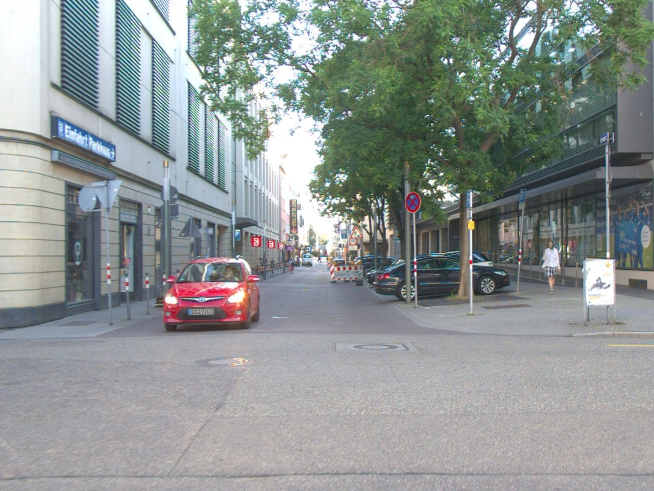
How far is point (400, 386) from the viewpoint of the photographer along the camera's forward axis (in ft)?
26.4

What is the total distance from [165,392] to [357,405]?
2.18 metres

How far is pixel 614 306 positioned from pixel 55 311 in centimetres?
1365

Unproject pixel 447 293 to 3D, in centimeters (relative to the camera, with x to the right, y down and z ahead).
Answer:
(443, 168, 2690)

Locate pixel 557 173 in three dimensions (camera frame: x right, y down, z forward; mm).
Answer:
(9376, -2780, 29573)

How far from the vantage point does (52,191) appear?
18681 mm

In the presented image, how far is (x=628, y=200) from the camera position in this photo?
25.1 metres

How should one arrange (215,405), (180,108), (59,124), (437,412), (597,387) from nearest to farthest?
(437,412)
(215,405)
(597,387)
(59,124)
(180,108)

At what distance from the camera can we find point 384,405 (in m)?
7.24

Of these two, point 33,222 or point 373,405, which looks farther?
point 33,222

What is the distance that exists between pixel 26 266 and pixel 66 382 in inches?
372

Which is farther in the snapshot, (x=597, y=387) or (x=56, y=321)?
(x=56, y=321)

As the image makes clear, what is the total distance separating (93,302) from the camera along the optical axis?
72.8ft

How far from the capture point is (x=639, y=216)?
23.7 metres

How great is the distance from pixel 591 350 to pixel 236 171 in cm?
5049

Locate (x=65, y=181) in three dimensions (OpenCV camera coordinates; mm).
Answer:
(-6772, -1578, 19502)

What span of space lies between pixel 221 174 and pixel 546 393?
1658 inches

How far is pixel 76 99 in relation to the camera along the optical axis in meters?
20.3

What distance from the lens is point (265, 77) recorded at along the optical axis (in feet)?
65.4

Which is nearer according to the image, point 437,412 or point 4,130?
point 437,412

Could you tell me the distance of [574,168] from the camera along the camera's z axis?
27.4 meters

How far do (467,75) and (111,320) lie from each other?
34.3 ft

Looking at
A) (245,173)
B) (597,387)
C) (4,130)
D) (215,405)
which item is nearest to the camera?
(215,405)
